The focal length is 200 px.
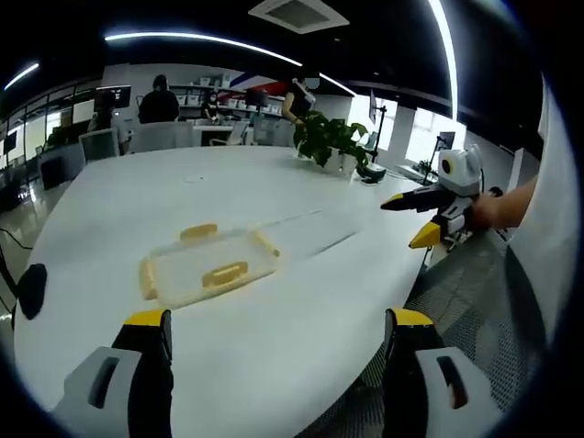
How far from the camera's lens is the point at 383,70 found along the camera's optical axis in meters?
3.394

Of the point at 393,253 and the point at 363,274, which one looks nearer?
the point at 363,274

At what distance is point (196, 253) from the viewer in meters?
0.263

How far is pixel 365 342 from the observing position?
0.182m

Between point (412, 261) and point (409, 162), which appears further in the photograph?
point (409, 162)

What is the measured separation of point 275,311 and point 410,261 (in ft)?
1.026

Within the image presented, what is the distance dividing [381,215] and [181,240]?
528 millimetres

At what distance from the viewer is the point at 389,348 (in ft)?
0.232

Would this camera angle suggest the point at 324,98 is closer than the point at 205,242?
No

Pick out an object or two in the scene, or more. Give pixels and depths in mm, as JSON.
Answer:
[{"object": "white table", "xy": [301, 301], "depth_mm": 229}]

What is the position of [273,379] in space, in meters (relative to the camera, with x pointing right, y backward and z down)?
(-0.017, -0.134, 0.149)

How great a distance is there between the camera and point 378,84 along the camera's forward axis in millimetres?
4205

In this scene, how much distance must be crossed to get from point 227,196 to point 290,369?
16.06 inches

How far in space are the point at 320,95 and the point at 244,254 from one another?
693.4cm

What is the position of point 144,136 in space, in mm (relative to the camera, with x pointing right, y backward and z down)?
(-1074, -1025, -611)

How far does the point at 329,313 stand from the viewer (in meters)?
0.218

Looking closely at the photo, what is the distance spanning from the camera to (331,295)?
0.810ft

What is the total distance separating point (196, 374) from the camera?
119 millimetres
